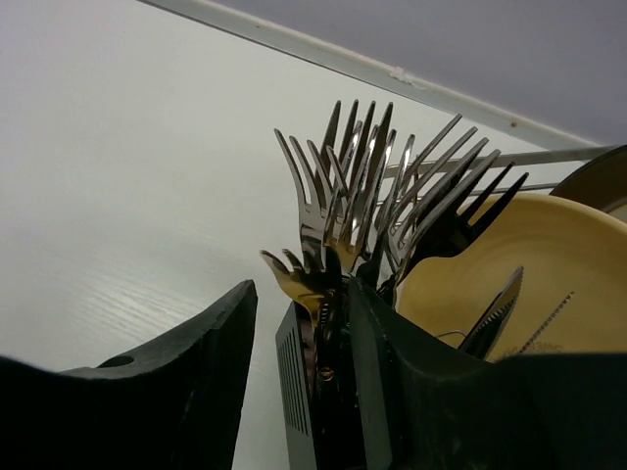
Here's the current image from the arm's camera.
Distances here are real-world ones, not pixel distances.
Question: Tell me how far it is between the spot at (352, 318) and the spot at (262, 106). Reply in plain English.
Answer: My estimate is 13.0 inches.

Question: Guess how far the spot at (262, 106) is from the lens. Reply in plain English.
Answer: Depth: 16.0 inches.

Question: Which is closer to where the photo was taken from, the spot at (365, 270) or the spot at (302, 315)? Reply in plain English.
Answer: Should be the spot at (365, 270).

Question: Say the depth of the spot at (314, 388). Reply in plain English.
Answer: Around 6.7 inches.

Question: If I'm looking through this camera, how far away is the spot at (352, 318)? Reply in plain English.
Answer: I'd say 5.1 inches.

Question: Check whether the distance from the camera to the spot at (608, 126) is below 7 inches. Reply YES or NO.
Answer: NO.

